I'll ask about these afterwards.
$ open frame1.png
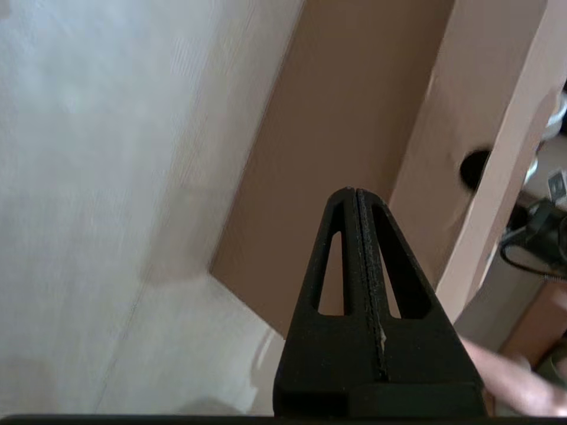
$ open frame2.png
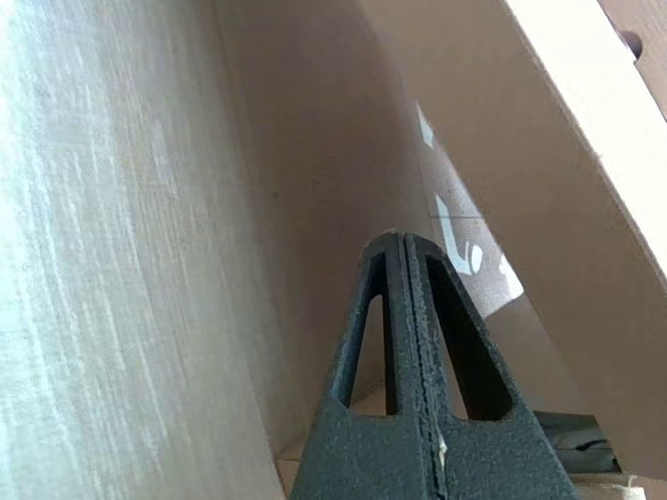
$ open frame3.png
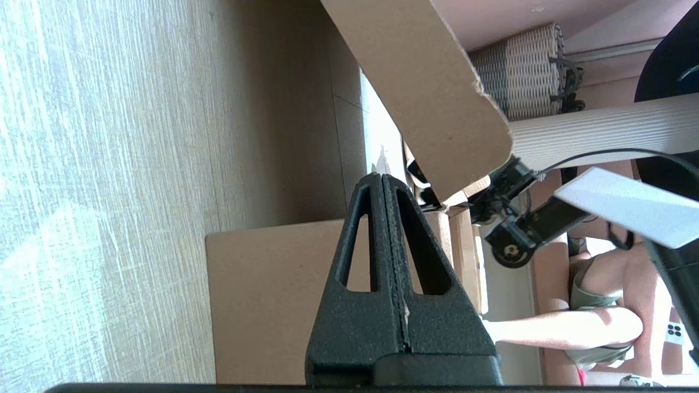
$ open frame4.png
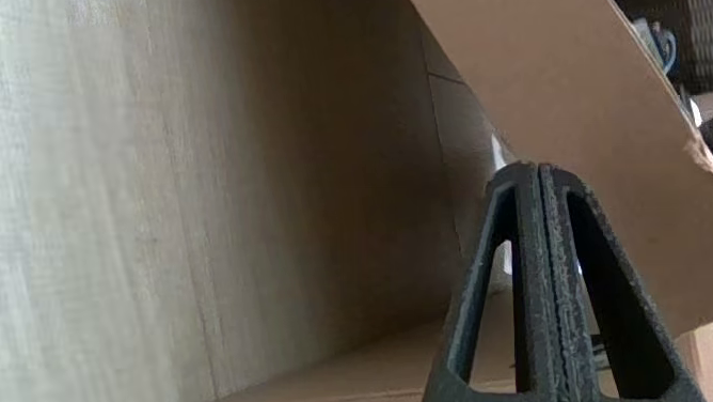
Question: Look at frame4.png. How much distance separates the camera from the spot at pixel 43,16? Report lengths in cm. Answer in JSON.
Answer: {"result_cm": 19}

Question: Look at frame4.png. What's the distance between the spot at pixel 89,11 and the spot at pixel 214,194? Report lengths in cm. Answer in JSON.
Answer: {"result_cm": 6}

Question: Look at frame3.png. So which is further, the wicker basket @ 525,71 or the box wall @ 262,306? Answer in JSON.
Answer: {"result": "wicker basket"}

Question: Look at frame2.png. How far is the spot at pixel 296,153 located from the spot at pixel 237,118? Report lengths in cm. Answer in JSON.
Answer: {"result_cm": 4}

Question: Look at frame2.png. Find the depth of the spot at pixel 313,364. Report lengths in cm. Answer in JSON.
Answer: {"result_cm": 25}

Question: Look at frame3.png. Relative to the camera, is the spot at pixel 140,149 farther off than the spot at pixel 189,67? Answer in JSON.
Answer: {"result": false}

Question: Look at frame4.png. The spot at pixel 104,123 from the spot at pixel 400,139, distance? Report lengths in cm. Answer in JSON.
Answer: {"result_cm": 19}

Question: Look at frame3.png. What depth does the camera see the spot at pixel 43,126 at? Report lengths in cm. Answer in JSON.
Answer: {"result_cm": 13}

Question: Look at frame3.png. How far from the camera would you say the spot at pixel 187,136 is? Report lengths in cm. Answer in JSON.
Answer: {"result_cm": 20}

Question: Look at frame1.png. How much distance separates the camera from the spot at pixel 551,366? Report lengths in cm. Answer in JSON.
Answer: {"result_cm": 116}

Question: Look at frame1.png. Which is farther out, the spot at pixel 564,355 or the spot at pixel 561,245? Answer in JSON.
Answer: {"result": "spot at pixel 564,355"}

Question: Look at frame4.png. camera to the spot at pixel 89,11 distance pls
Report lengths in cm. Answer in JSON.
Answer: {"result_cm": 20}

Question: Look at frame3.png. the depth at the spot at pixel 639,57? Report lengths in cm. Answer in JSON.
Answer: {"result_cm": 137}

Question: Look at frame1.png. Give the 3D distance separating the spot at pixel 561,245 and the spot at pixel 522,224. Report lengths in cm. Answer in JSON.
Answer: {"result_cm": 5}

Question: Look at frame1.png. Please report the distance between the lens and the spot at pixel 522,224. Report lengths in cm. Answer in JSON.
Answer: {"result_cm": 49}

